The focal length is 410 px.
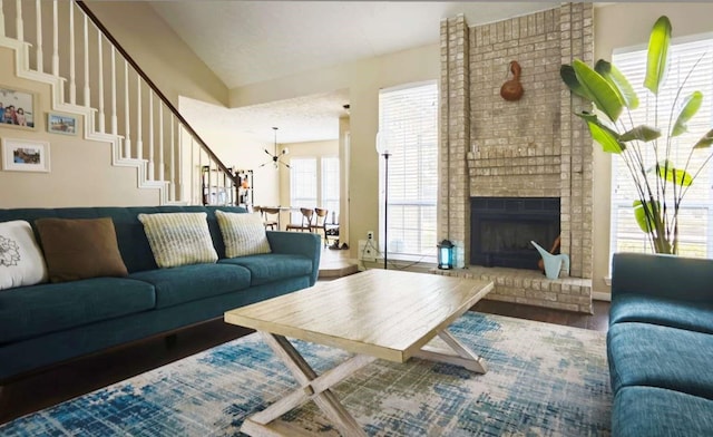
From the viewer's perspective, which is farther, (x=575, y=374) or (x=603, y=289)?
(x=603, y=289)

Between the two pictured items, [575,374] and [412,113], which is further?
[412,113]

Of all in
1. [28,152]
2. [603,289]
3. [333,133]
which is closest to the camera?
[28,152]

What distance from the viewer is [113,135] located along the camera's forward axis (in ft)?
11.3

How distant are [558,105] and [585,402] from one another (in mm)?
2712

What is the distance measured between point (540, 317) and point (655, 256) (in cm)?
107

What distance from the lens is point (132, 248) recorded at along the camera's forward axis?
9.00ft

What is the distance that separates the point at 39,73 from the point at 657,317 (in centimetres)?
409

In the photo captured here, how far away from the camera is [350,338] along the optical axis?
1.43m

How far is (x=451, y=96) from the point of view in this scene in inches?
158

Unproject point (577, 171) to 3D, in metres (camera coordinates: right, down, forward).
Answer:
(1.89, -0.40, 3.51)

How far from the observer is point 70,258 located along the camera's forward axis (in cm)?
226

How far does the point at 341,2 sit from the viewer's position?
486 mm

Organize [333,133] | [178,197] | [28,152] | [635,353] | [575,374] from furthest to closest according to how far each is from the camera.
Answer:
[333,133] → [178,197] → [28,152] → [575,374] → [635,353]

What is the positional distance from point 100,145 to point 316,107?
3138mm

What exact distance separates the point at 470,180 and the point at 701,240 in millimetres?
1886

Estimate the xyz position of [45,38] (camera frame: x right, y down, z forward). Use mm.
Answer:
(-2898, -1674, 3820)

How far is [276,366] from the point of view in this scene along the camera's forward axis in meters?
2.17

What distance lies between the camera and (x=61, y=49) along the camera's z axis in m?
3.89

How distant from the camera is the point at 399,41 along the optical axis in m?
0.74

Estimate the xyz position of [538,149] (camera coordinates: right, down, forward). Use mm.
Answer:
(1625, -611, 3662)

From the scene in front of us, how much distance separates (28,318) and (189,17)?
1.58 m

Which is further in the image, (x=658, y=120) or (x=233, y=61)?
(x=233, y=61)
